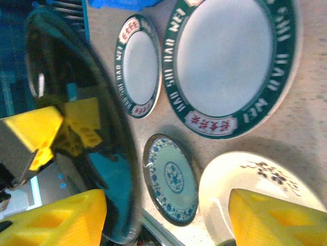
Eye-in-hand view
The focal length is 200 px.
<question>Using depth, how far is the spot at pixel column 285, row 216 from the dark plate at column 76, row 128, in centimeters? Roughly is fine. Say it as you would aloud.</question>
<answer>fourteen centimetres</answer>
<question>Along the viewing direction, how far away is the dark plate at column 76, row 128, in centimeters? Roughly is fine. Say it as you would aloud.</question>
<answer>sixteen centimetres</answer>
<question>What depth would a depth sensor at the camera report for the spot at pixel column 231, row 119, in centimeters? Roughly is fine. Say it as you would aloud.</question>
<answer>twenty-one centimetres</answer>
<question>Using depth, how far is the spot at pixel column 231, row 119 from the spot at pixel column 68, row 204, in centimeters? Roughly is fine. Say it as you would aloud.</question>
<answer>eighteen centimetres</answer>
<question>Give me the depth of the spot at pixel column 142, row 131. Give it in centimeters. Roughly is fine. Say it as you would aloud.</question>
<answer>forty-one centimetres</answer>
<question>I need to know: is the spot at pixel column 110, row 36 nearer the camera than the spot at pixel column 68, row 204 is?</question>
<answer>no</answer>
